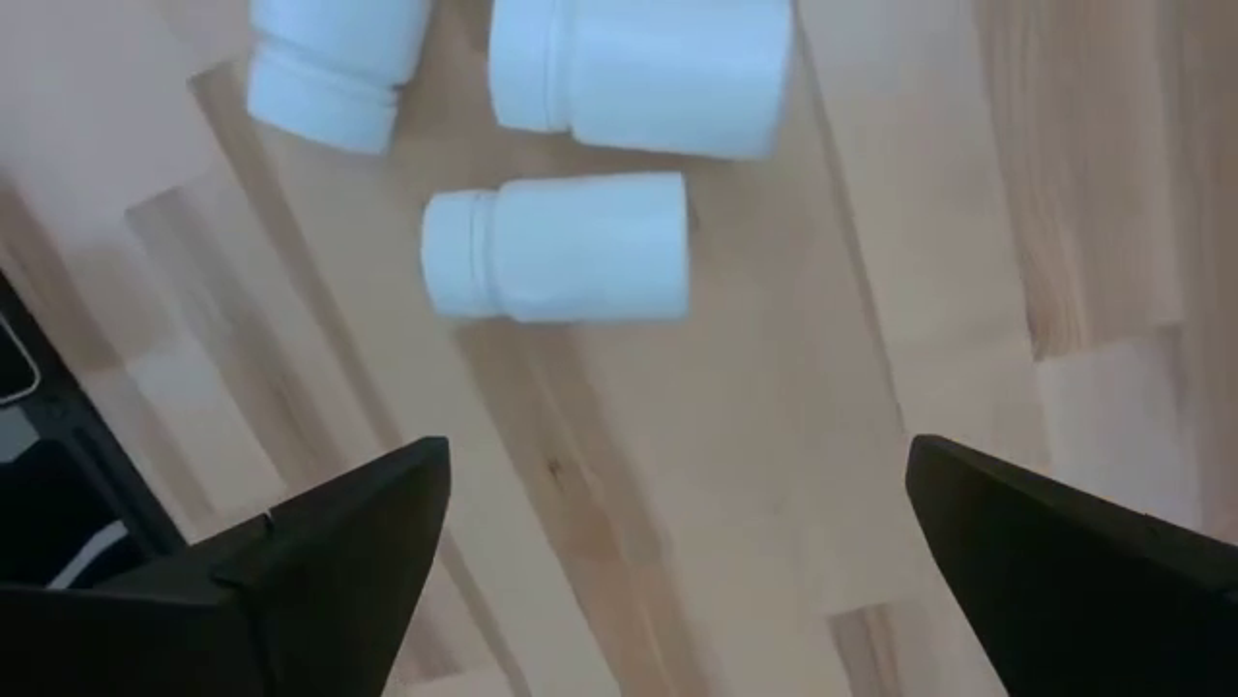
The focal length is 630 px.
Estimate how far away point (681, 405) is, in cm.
21.4
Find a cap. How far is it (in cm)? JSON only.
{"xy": [457, 215], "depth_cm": 16.6}
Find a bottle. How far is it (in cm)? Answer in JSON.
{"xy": [548, 250], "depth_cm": 16.2}
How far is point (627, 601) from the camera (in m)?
0.24
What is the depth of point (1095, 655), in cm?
6.9
